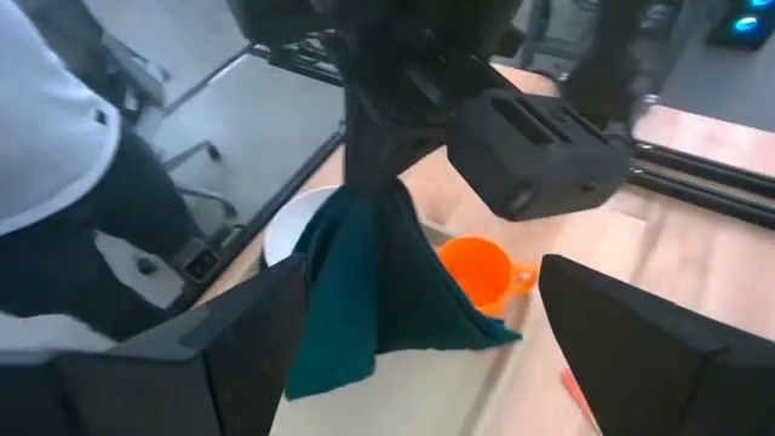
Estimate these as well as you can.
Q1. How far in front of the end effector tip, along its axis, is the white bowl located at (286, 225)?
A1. Something like 37.5cm.

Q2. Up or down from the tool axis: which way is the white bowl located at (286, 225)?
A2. It's down.

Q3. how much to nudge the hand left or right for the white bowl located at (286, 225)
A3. Just about 14.1cm left.

